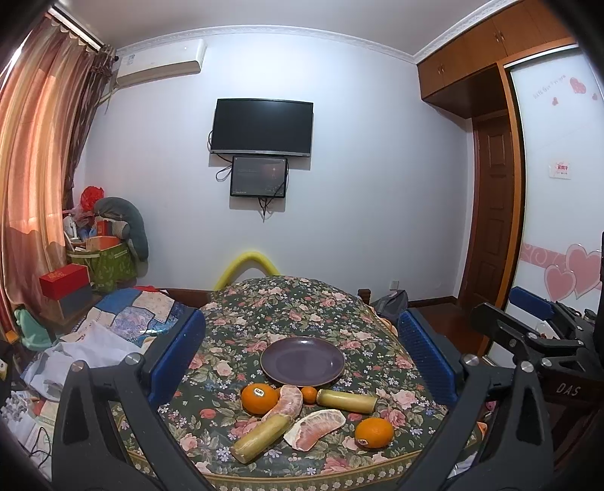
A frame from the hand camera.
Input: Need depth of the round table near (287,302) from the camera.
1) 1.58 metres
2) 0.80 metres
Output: 2
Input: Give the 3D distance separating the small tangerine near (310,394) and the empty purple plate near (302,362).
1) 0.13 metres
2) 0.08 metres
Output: 1
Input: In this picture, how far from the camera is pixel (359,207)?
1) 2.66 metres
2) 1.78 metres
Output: 2
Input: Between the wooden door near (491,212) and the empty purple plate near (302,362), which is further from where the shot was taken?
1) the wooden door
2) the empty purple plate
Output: 1
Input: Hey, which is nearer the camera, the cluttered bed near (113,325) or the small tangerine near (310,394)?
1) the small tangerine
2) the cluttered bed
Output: 1
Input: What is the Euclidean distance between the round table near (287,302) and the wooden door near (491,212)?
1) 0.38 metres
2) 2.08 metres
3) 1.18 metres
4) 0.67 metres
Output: 2
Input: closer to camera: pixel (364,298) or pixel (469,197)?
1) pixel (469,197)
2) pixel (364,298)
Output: 2
